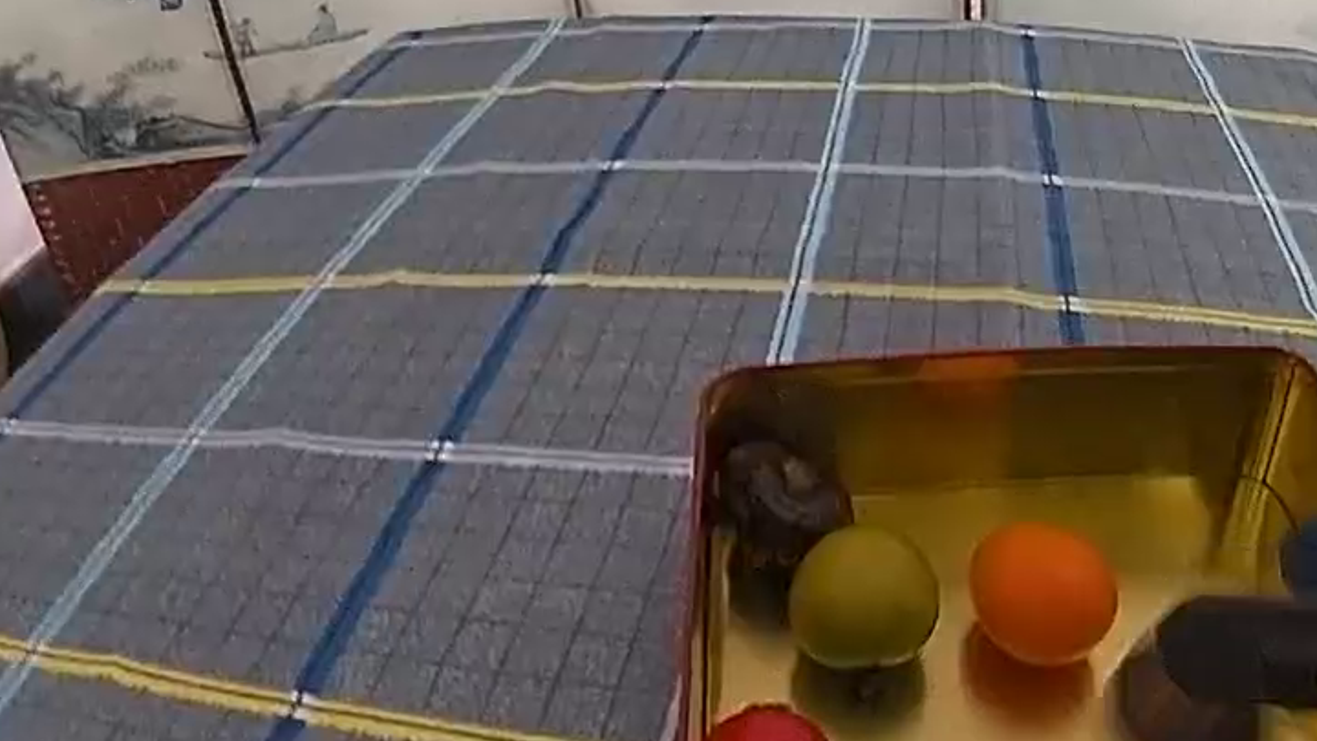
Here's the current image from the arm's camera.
1. Identify whichever of the green fruit at pixel (866, 595) and the plaid cloth lies farther from the camera.
(A) the green fruit (B) the plaid cloth
B
2. How far is the orange at pixel (1038, 579) from where the picture was taken?
(A) 10 inches (B) 5 inches
A
3. Is the green fruit at pixel (866, 595)'s width under 3 inches?
(A) No (B) Yes
B
